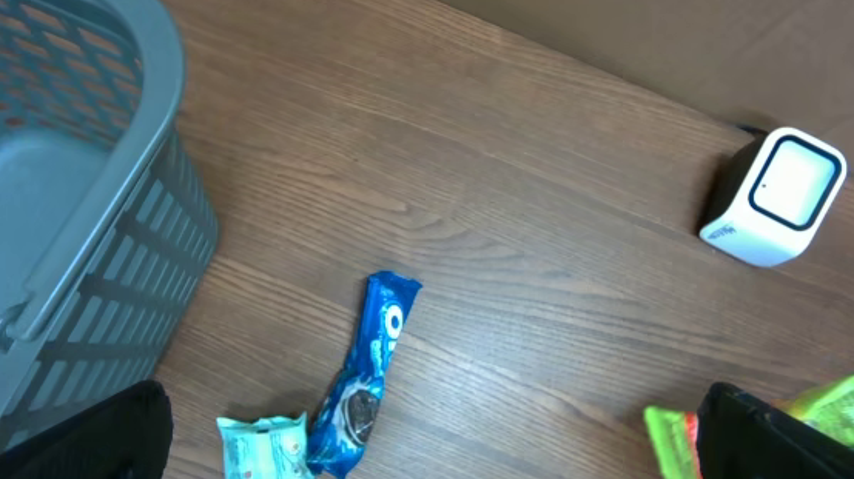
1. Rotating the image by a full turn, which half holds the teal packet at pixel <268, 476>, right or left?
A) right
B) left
B
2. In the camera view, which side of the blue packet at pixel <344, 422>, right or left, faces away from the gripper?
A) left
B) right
A
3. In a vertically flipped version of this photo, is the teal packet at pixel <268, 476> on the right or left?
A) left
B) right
A
